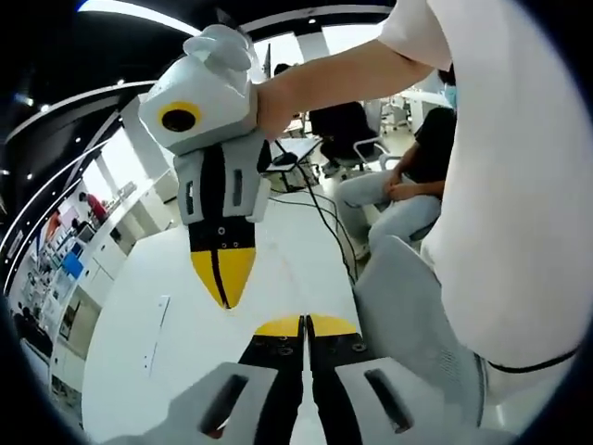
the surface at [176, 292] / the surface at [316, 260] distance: 0.486 m.
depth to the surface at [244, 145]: 0.134 m.
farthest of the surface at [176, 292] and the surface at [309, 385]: The surface at [176, 292].
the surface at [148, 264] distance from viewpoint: 0.709 m.
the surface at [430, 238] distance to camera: 0.274 m.
